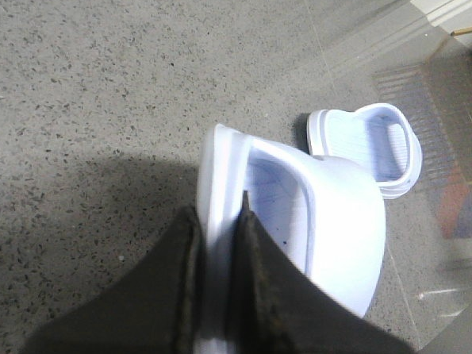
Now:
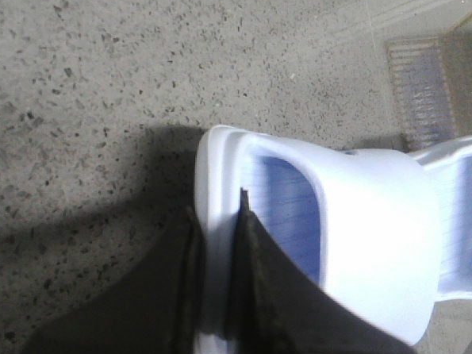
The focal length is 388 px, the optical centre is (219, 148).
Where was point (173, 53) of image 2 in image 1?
[185, 110]
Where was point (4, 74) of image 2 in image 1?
[104, 131]
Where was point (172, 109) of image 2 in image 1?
[188, 142]
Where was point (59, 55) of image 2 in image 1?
[127, 119]
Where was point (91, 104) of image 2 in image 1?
[145, 143]
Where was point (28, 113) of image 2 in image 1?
[117, 149]
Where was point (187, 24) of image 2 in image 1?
[192, 92]
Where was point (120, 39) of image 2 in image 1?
[156, 106]
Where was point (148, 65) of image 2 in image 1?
[172, 119]
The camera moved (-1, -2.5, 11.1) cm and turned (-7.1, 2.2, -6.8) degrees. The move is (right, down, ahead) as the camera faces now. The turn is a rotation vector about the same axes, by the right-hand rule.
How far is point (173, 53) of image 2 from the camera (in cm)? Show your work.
Same point in image 1: (185, 110)
Lens distortion: small
Corrected for the turn = (185, 110) rotated by (7.1, -2.2, 6.8) degrees = (177, 56)
Shift in x = 177 - 173 = 4 px, too small to triangulate
Depth by eye ≈ 17.2 cm
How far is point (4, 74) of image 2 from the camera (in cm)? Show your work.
Same point in image 1: (104, 131)
Lens distortion: small
Corrected for the turn = (104, 131) rotated by (7.1, -2.2, 6.8) degrees = (91, 67)
Shift in x = 91 - 4 = 87 px
Pixels from centre = 91 - 219 = -128 px
Depth = (focal length × move right - pixels from centre × move ahead) / shift = (388 × (-1) - (-128) × 11.1) / 87 = (-388 - (-1420.8)) / 87 = 1032.8 / 87 = 11.9 cm
